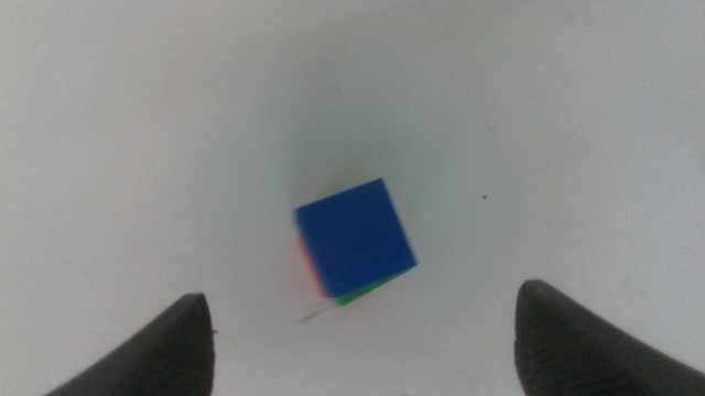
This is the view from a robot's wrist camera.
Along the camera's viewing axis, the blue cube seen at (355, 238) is 252 mm out.
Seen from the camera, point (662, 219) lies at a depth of 429 mm.
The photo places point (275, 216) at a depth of 397 mm.
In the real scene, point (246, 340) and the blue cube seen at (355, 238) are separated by 173 mm, point to point.
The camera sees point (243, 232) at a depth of 392 mm.
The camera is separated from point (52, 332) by 366 mm.
